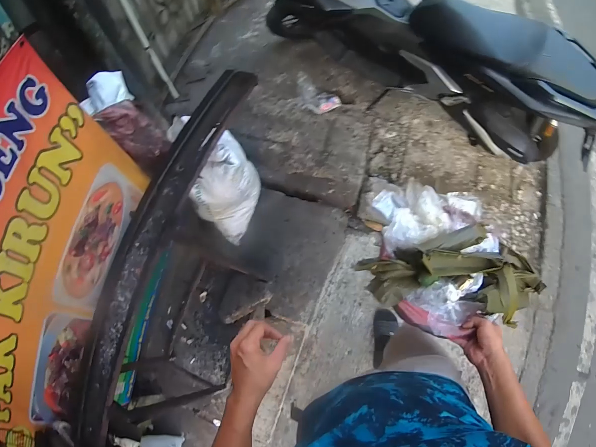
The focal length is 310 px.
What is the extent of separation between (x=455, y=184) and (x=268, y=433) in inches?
59.55

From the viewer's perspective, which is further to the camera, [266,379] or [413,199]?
[413,199]

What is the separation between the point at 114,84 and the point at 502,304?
121.2 centimetres

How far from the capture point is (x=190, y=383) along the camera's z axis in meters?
1.23

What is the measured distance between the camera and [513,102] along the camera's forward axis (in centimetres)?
101.0

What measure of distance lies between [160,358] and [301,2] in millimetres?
1766

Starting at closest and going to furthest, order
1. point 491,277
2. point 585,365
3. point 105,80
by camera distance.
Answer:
point 491,277
point 105,80
point 585,365

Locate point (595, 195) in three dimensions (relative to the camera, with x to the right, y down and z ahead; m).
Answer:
(1.787, -0.194, 1.205)

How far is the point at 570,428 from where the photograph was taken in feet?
2.55

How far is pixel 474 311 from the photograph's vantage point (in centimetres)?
49.1

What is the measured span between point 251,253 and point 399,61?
1.12 meters

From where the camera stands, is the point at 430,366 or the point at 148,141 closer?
the point at 430,366

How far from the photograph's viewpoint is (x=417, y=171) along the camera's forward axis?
150.5cm

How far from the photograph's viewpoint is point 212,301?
53.34 inches

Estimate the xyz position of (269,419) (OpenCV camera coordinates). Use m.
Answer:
(-0.149, 0.863, 1.164)

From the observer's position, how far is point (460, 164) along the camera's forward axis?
1.42 m

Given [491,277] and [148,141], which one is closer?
[491,277]

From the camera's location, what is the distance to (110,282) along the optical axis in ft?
2.25

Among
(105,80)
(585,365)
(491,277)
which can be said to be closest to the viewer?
(491,277)

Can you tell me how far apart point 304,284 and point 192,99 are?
1.20 metres

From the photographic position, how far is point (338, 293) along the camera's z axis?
1348 millimetres

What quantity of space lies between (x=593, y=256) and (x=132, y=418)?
2.17 metres

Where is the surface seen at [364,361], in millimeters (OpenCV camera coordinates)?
(278, 596, 1219)
